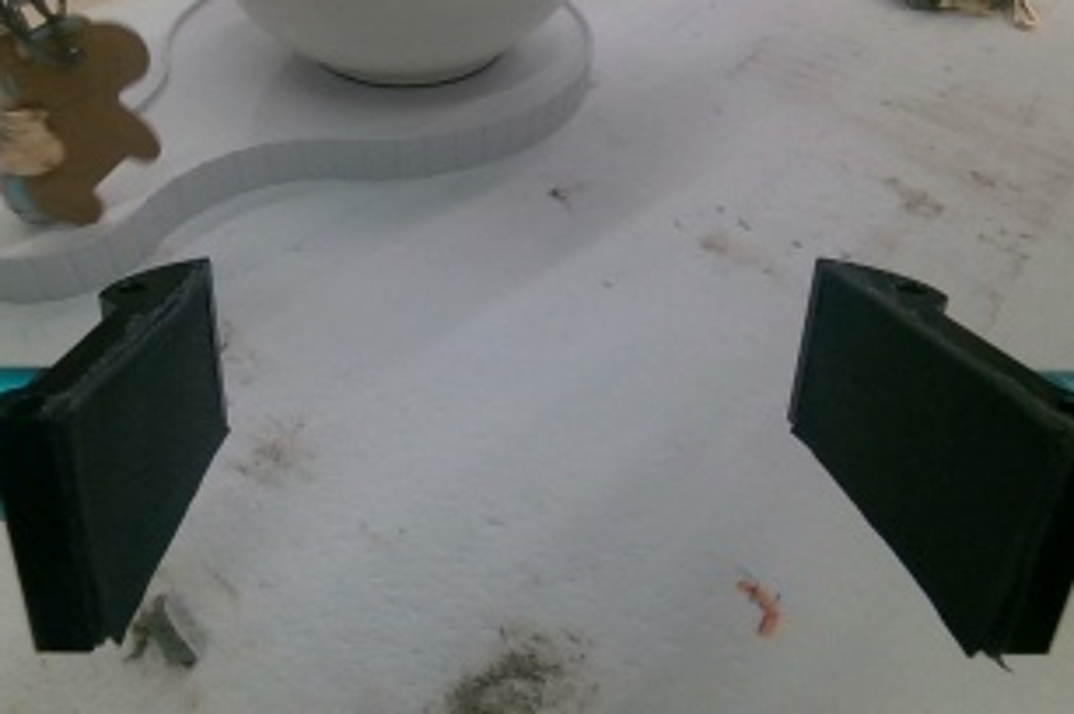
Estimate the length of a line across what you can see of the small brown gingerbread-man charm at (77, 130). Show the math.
Physical size ≈ 5.3 cm
Endpoints: (74, 19), (81, 222)
Size in pixels = √((81 - 74)² + (222 - 19)²) = 203 px
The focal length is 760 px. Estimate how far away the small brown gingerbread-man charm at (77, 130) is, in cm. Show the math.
Distance = focal length × physical size / size in pixels = 760 × 5.3 / 203 = 19.8 cm
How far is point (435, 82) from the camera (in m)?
0.27
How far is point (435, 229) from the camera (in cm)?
23.1
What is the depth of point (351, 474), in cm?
16.5
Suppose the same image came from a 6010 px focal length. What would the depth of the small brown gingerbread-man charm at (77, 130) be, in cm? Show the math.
Distance = focal length × physical size / size in pixels = 6010 × 5.3 / 203 = 156.9 cm
